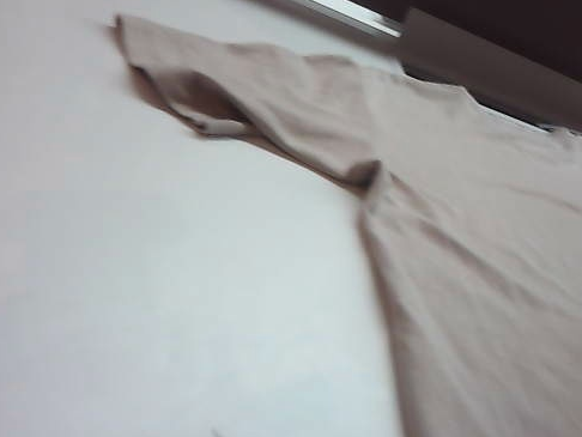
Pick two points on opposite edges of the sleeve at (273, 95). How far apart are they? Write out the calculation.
Actual size: about 21.7 cm
Edge pixels: (122, 42), (372, 130)
Size in pixels = sqrt((372 - 122)^2 + (130 - 42)^2) = 265 px
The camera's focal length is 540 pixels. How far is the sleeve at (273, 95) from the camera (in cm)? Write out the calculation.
Distance = focal length * actual size / size in pixels = 540 * 21.7 / 265 = 44.2 cm
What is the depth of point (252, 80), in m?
0.476
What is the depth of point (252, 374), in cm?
25.0
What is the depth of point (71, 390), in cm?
21.1
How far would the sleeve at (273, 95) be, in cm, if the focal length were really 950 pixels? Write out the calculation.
Distance = focal length * actual size / size in pixels = 950 * 21.7 / 265 = 77.8 cm
